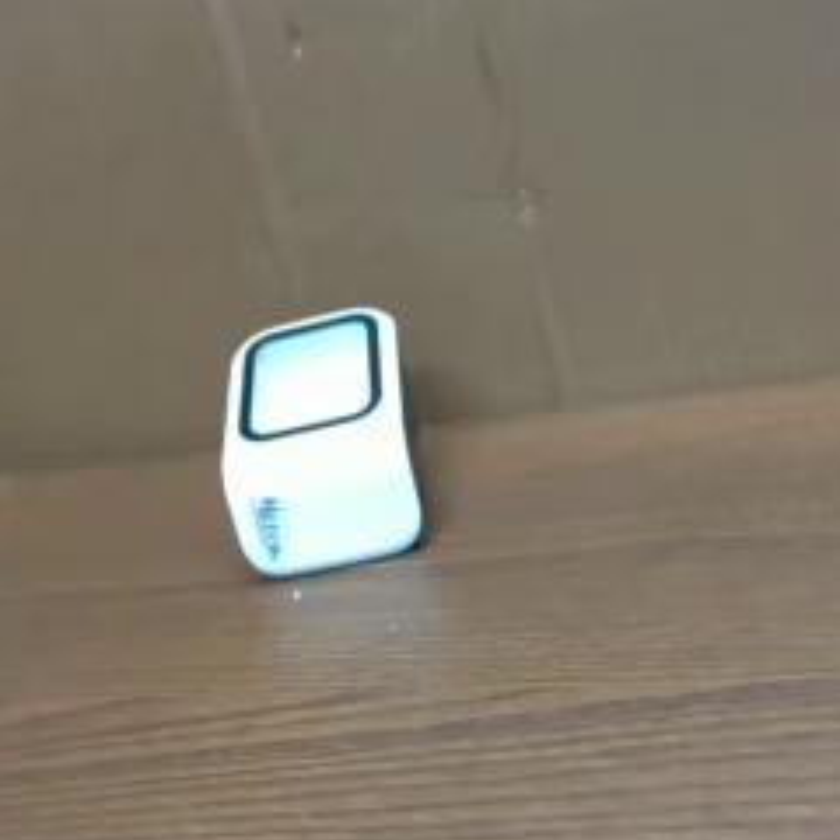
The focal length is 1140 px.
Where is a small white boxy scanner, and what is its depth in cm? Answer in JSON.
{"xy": [316, 463], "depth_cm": 53.0}
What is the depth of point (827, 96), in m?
0.54
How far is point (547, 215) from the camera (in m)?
0.61
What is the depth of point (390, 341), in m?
0.58
